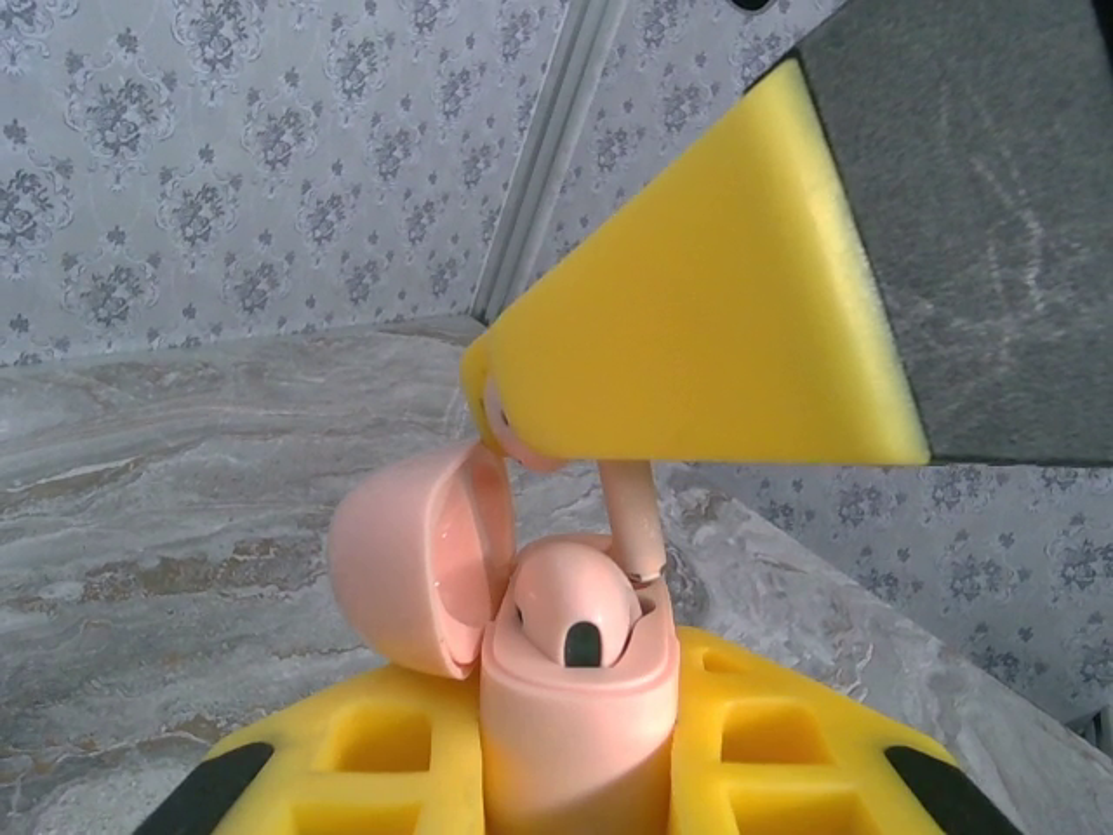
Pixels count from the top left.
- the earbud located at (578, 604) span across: 12 millimeters
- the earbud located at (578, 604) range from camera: 61 millimeters
